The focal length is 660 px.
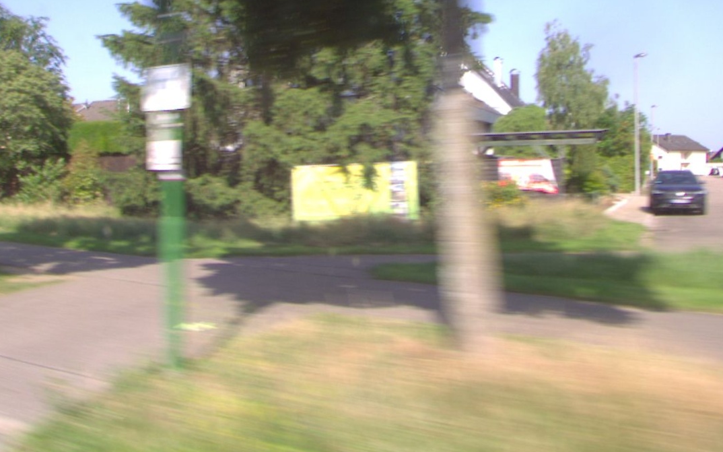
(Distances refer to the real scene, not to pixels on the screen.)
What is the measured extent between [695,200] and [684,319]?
66.1ft

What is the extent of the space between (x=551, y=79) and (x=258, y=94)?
2825 cm

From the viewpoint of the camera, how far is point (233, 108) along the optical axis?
19908 millimetres

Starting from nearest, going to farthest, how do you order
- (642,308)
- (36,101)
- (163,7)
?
(163,7) → (642,308) → (36,101)

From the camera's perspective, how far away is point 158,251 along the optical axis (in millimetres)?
12336

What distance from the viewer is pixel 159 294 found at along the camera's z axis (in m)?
7.66

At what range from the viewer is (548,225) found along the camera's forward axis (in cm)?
1495

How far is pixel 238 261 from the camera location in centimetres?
1104

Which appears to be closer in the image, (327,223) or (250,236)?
(250,236)

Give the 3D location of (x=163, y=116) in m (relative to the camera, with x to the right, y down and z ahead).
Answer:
(-1.41, -0.75, 4.58)

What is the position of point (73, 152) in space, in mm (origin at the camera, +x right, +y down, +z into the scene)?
(-13715, -3325, 30312)

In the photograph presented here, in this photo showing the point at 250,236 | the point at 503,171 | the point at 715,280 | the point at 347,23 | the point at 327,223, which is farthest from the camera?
the point at 503,171

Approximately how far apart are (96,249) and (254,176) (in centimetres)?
800

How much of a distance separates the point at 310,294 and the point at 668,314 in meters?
3.76

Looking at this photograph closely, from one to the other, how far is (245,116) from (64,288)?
12.8m

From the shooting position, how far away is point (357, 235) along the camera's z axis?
14.7m

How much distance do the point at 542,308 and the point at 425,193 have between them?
11.9 meters

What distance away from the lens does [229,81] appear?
19055 millimetres

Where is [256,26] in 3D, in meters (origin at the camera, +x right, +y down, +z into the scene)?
(-0.92, -1.68, 5.66)

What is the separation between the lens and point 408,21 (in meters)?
6.23

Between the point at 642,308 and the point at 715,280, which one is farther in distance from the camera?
the point at 715,280

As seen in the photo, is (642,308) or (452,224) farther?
(642,308)

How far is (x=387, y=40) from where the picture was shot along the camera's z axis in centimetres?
635
